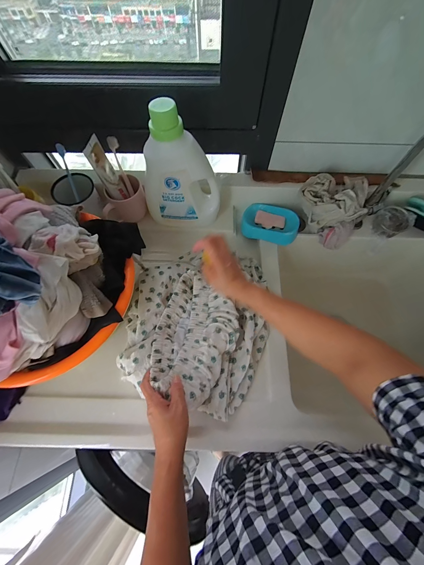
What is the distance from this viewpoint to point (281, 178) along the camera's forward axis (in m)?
0.60

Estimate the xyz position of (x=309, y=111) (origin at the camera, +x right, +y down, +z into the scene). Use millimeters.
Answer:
(192, -334, 461)

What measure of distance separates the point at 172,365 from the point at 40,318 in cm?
23.6

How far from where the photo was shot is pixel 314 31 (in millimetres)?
367

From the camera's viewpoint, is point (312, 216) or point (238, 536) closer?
point (238, 536)

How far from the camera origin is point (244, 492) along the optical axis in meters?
0.28

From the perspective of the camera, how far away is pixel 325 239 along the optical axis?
0.58m

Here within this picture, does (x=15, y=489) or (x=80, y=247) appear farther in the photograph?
(x=15, y=489)

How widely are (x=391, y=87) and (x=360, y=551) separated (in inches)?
27.41

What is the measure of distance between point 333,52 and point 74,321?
62.7 centimetres

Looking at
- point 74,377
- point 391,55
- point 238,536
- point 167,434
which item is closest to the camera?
point 238,536

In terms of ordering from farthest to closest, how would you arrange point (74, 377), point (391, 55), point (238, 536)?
point (74, 377) → point (391, 55) → point (238, 536)

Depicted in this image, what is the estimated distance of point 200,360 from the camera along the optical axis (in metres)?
0.45

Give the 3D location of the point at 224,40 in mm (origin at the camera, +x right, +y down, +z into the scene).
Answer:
(20, -395, 385)

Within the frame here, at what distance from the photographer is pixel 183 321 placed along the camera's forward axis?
518 millimetres

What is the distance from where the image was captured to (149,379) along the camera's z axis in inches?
16.31

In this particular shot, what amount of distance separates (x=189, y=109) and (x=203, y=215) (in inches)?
8.46

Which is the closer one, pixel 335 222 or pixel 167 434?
pixel 167 434

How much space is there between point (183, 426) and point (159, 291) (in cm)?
26.6

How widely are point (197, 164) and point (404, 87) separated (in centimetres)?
43.5

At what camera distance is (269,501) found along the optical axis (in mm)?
252

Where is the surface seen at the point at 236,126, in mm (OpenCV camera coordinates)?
(53, -336, 508)

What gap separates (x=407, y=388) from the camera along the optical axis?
0.25 meters
